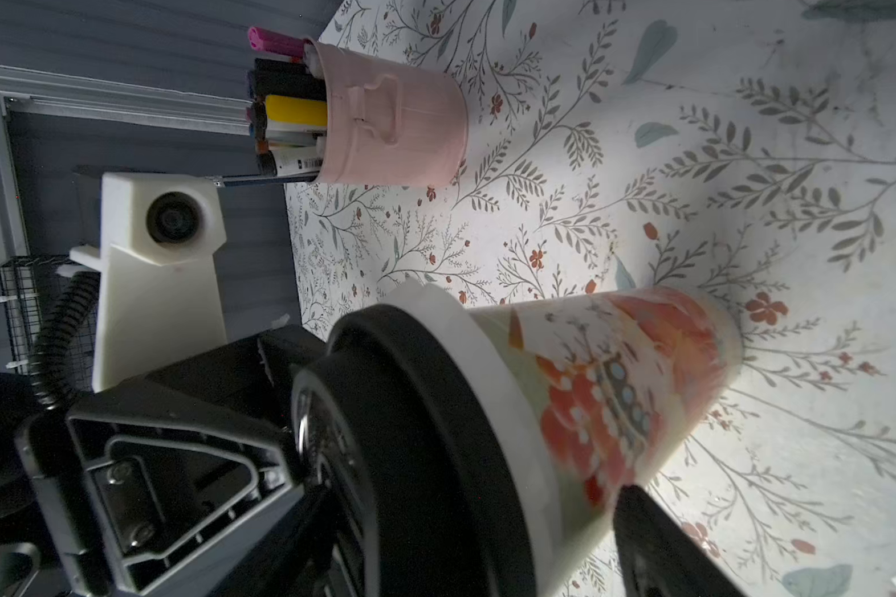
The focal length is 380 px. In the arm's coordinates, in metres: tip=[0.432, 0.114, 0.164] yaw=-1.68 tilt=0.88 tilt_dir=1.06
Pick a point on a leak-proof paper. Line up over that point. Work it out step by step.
Leak-proof paper: at (483, 356)
Where the gripper would land: (712, 363)
Gap right in the picture ≈ 0.004 m
Gap up in the picture ≈ 0.039 m
Picture right, in the arm's axes = (cos(yaw), sin(yaw)) = (cos(-1.68), sin(-1.68)) = (-0.109, -0.994)
Picture up, in the arm's axes = (-sin(yaw), cos(yaw)) = (0.994, -0.109)
Move = gap right × picture right + gap up × picture up = 0.004 × (-0.109, -0.994) + 0.039 × (0.994, -0.109) = (0.038, -0.008) m
New position = tip + move = (0.432, 0.114) + (0.038, -0.008) = (0.470, 0.106) m
Length of the move = √(0.038² + (-0.008)²) = 0.039 m
Lined up before the move (within 0.02 m)? 0.039 ≥ 0.02, so no
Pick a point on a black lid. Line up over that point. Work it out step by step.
Black lid: at (426, 459)
Where the gripper would land: (712, 363)
Gap right in the picture ≈ 0.006 m (as if seen from straight overhead; perspective puts the point's pixel left of the landing spot)
Gap up in the picture ≈ 0.024 m (as if seen from straight overhead; perspective puts the point's pixel below the landing spot)
Picture right, in the arm's axes = (cos(yaw), sin(yaw)) = (cos(-1.68), sin(-1.68)) = (-0.109, -0.994)
Picture up, in the arm's axes = (-sin(yaw), cos(yaw)) = (0.994, -0.109)
Move = gap right × picture right + gap up × picture up = 0.006 × (-0.109, -0.994) + 0.024 × (0.994, -0.109) = (0.023, -0.009) m
New position = tip + move = (0.432, 0.114) + (0.023, -0.009) = (0.455, 0.105) m
Length of the move = √(0.023² + (-0.009)²) = 0.025 m
Lined up before the move (within 0.02 m)? 0.025 ≥ 0.02, so no
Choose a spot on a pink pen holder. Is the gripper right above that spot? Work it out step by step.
Pink pen holder: at (391, 126)
Where the gripper would land: (712, 363)
Gap right in the picture ≈ -0.197 m
Gap up in the picture ≈ 0.131 m
Picture right, in the arm's axes = (cos(yaw), sin(yaw)) = (cos(-1.68), sin(-1.68)) = (-0.109, -0.994)
Picture up, in the arm's axes = (-sin(yaw), cos(yaw)) = (0.994, -0.109)
Move = gap right × picture right + gap up × picture up = -0.197 × (-0.109, -0.994) + 0.131 × (0.994, -0.109) = (0.152, 0.182) m
New position = tip + move = (0.432, 0.114) + (0.152, 0.182) = (0.584, 0.296) m
Length of the move = √(0.152² + 0.182²) = 0.237 m
Lined up (within 0.02 m)? 0.237 ≥ 0.02, so no
